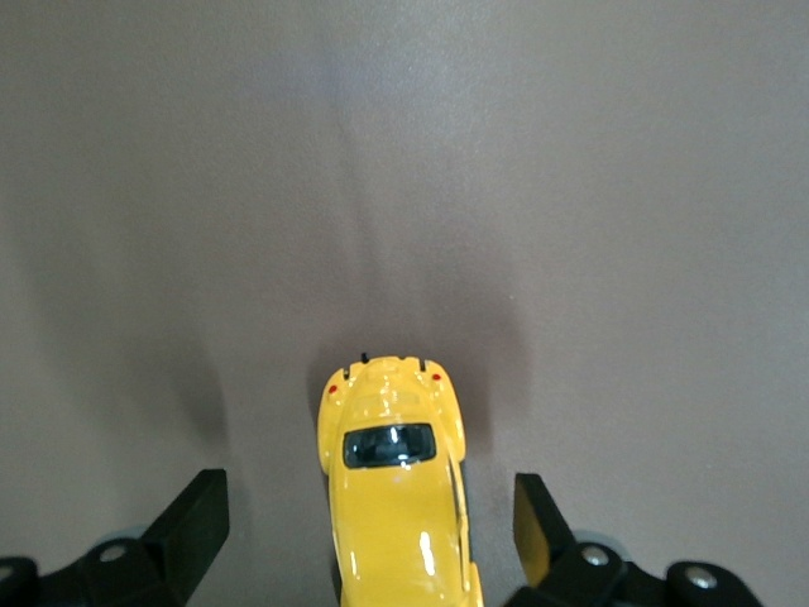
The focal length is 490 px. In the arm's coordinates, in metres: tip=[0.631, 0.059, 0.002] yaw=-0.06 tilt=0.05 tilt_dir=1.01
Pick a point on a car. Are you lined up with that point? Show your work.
Car: pixel (398, 495)
Going straight down, the gripper lands at: (375, 483)
Error right in the image: about 0.008 m
Error up in the image: about 0.007 m (measured in the arm's xy plane; from this camera angle, the point appears below the landing spot)
Image right, in the arm's axes = (cos(yaw), sin(yaw)) = (cos(-0.06), sin(-0.06)) = (0.998, -0.060)
Image up, in the arm's axes = (-sin(yaw), cos(yaw)) = (0.060, 0.998)
Move = error right * image right + error up * image up = 0.008 * (0.998, -0.060) + 0.007 * (0.060, 0.998) = (0.008, 0.007) m
Target = tip + move = (0.631, 0.059) + (0.008, 0.007) = (0.639, 0.066) m
Distance to move = sqrt(0.008^2 + 0.007^2) = 0.011 m
Lined up (within 0.02 m)? 0.011 < 0.02, so yes
